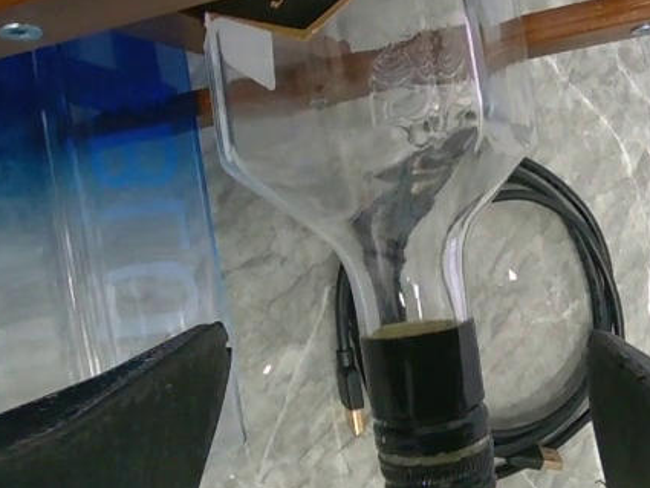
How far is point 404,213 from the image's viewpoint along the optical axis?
5.78 inches

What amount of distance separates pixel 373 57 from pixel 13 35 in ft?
0.23

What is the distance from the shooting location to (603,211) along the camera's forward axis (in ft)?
1.17

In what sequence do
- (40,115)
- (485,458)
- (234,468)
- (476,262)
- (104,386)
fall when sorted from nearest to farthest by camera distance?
(104,386) → (485,458) → (40,115) → (234,468) → (476,262)

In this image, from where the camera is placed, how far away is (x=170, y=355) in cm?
12.5

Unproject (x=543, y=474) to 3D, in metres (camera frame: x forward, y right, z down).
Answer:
(0.340, 0.118, 0.125)

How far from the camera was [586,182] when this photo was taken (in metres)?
0.35

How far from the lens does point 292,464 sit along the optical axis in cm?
30.2

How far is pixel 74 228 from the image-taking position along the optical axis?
215mm

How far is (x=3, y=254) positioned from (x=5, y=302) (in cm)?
1.4

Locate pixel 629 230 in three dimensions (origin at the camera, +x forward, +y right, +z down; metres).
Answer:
(0.361, 0.176, -0.008)

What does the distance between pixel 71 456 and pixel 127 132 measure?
5.62 inches

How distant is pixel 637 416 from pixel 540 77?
27.8 cm

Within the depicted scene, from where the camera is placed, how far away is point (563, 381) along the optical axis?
344 millimetres

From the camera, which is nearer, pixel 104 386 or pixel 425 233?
pixel 104 386

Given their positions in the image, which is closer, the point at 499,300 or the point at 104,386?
the point at 104,386

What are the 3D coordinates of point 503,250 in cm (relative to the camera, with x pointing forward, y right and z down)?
(33.6, 9.4, 0.3)

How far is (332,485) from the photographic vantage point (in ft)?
1.01

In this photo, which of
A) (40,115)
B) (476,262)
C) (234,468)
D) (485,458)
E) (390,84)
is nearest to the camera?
(390,84)

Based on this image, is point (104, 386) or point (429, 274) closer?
point (104, 386)

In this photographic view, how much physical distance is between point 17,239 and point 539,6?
278mm

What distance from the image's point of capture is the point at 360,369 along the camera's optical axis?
0.31m

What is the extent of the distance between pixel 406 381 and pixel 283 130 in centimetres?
6.3
